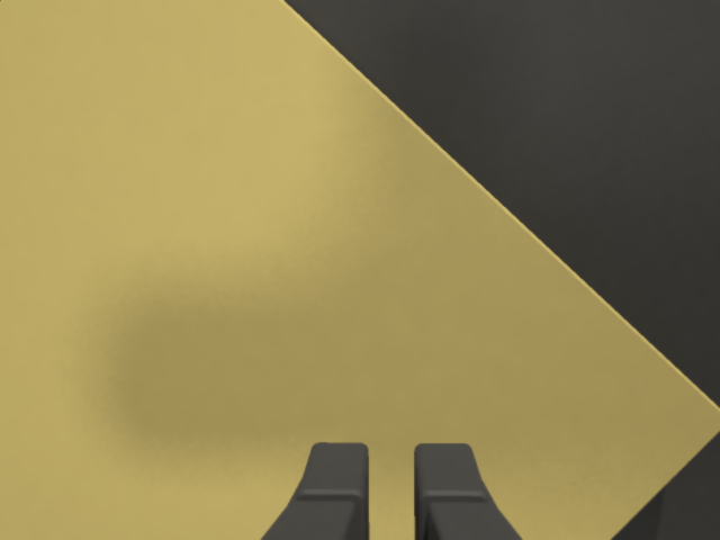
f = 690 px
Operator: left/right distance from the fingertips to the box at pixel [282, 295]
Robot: Left: 25 millimeters.
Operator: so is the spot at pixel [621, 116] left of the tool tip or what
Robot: Nope.
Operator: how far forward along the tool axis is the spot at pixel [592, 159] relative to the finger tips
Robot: About 75 millimeters.
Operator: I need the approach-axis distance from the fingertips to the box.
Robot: About 45 millimeters.
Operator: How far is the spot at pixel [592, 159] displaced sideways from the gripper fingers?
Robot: Right: 53 millimeters.
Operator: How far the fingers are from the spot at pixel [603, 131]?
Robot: About 118 millimeters.
